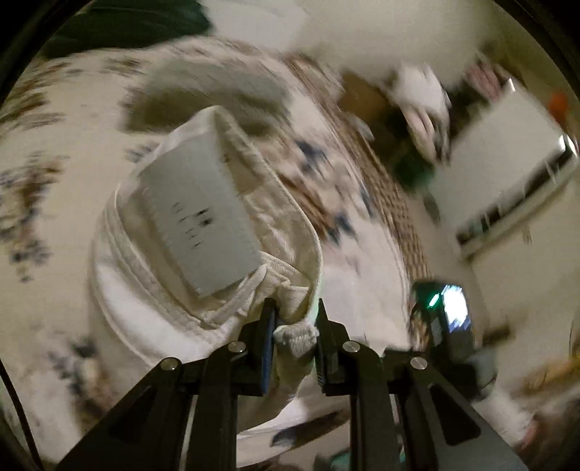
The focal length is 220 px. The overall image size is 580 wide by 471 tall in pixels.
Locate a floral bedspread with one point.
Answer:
[54, 152]

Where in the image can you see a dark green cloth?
(127,21)

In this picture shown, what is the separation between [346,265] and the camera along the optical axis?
1.069ft

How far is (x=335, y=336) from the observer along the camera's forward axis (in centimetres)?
8.5

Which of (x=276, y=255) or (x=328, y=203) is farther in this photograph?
(x=328, y=203)

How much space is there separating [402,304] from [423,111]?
1.50 meters

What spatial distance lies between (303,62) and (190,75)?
151.9cm

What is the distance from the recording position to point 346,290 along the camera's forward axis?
29.8 centimetres

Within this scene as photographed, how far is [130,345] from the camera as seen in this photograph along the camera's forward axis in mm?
92

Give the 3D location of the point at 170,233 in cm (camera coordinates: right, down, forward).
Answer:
(-6.9, -0.6, 10.8)

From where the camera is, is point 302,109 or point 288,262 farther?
point 302,109

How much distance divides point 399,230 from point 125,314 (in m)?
0.51

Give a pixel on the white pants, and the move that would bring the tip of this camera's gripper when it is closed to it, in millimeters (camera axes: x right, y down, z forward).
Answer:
(152, 290), offset (-82, -8, -25)

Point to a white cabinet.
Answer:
(507, 152)

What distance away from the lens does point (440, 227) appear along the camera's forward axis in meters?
1.95

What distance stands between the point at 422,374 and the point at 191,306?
118mm

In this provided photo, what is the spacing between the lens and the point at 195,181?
11.1 cm

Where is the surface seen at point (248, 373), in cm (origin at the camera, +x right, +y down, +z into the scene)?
(-1.7, 4.5, 6.6)

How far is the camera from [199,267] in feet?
0.37

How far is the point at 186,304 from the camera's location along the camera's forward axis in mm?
112

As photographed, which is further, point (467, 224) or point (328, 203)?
point (467, 224)
